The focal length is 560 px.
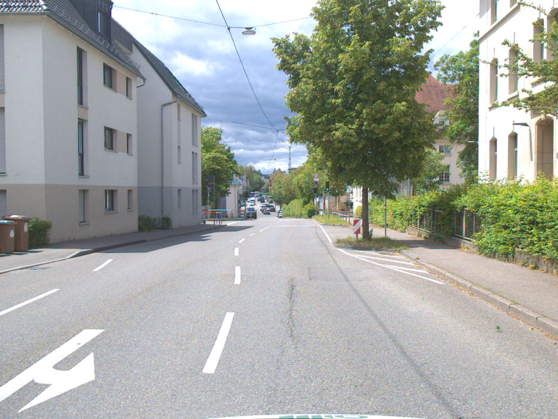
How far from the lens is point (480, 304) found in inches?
351

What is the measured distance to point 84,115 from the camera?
79.2ft

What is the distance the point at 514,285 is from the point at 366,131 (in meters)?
10.9

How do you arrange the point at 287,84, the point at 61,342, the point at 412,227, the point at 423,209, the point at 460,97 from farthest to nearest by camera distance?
the point at 460,97, the point at 412,227, the point at 423,209, the point at 287,84, the point at 61,342

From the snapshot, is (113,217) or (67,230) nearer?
(67,230)

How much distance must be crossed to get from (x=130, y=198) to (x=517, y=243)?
22289 mm

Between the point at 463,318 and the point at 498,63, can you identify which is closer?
the point at 463,318

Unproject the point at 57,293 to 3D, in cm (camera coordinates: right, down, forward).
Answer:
(-378, 137, 972)

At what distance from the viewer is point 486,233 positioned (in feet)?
50.7

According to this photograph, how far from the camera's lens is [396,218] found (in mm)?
32057

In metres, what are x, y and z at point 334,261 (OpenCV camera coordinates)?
(1.57, 1.39, 15.73)

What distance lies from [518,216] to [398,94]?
815 centimetres

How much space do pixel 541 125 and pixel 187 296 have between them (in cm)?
1762

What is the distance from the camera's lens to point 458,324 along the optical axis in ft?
24.2

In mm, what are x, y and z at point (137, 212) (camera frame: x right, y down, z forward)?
(-7841, 175, 31574)

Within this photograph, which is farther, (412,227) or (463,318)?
(412,227)

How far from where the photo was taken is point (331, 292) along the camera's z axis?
33.1ft

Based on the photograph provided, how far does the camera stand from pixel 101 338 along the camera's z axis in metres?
6.50

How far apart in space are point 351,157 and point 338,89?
2.37 metres

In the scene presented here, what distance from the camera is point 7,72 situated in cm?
2058

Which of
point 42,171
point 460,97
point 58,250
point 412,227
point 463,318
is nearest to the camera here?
point 463,318

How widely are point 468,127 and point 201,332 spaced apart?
142 ft

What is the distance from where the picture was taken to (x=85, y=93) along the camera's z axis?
80.7ft
